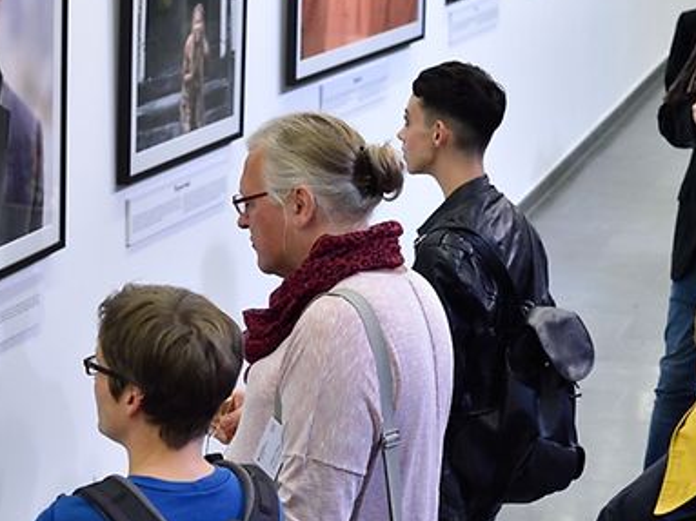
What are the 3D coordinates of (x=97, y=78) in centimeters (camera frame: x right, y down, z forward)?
(-73, -53, 587)

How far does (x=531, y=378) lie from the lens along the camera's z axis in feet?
15.8

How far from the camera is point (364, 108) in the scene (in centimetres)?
859

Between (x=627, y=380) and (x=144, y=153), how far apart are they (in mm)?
3912

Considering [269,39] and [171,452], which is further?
[269,39]

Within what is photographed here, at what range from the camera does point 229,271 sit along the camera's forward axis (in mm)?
7126

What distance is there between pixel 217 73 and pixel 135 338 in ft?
11.3

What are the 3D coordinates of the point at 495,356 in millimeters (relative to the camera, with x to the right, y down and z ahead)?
(345, 226, 4801)

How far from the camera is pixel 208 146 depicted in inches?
262

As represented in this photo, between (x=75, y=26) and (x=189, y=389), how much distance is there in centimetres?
259

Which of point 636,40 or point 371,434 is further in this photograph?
point 636,40

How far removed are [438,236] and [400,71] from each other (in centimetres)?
445

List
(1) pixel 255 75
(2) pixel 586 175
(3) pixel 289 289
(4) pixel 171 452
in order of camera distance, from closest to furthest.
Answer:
(4) pixel 171 452 → (3) pixel 289 289 → (1) pixel 255 75 → (2) pixel 586 175

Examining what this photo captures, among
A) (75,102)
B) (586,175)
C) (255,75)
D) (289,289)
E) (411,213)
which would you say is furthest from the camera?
(586,175)

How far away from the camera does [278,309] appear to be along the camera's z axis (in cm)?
398

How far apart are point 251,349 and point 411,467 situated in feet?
1.27

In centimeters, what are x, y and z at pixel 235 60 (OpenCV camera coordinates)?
(-38, -67, 685)

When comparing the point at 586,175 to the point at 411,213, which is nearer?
the point at 411,213

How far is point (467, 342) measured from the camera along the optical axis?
187 inches

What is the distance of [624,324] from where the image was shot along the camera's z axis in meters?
10.4

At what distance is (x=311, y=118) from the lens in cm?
405

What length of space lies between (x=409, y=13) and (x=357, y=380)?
5430 millimetres

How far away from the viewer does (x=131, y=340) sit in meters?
3.32
